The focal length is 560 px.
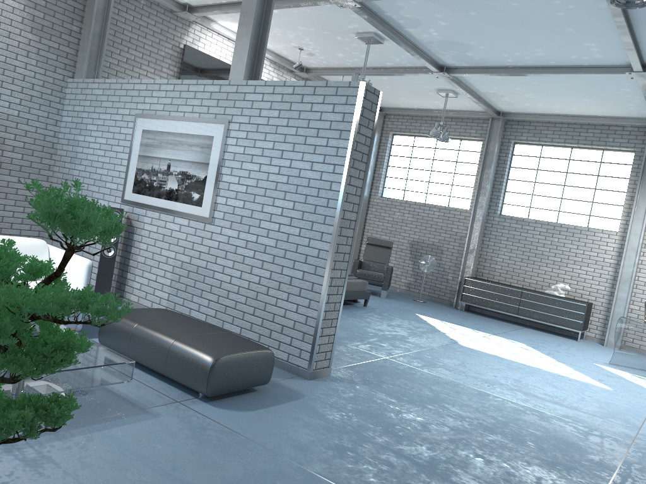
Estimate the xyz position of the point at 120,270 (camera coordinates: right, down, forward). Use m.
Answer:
(-2.27, 0.31, 6.25)

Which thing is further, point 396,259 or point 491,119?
point 396,259

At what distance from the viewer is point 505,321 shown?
10.7 m

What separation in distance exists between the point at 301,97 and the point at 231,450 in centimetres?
303

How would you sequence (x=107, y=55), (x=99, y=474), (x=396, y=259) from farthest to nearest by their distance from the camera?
(x=396, y=259) > (x=107, y=55) > (x=99, y=474)

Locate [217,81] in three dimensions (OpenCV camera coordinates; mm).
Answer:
(-1039, -1589, 5536)

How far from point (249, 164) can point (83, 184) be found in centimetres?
272

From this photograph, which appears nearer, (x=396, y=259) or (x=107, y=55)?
(x=107, y=55)

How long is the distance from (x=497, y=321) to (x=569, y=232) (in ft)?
6.98

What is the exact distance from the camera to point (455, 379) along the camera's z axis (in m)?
5.59

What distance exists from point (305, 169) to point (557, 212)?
7522mm

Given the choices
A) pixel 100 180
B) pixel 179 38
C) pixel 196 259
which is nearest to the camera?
pixel 196 259

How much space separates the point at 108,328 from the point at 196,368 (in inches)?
40.0

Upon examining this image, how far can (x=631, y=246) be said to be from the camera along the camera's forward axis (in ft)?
31.5

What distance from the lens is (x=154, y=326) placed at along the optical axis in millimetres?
4130

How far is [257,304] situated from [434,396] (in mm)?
1754

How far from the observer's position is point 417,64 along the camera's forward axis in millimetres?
8925

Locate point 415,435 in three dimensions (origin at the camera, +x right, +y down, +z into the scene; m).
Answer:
(0.63, 1.33, 3.83)

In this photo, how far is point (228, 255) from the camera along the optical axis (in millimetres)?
5295

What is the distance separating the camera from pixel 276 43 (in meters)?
9.19

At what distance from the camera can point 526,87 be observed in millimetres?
9074

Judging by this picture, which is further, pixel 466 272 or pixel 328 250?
pixel 466 272

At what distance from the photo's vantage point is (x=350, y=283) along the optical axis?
8.82m
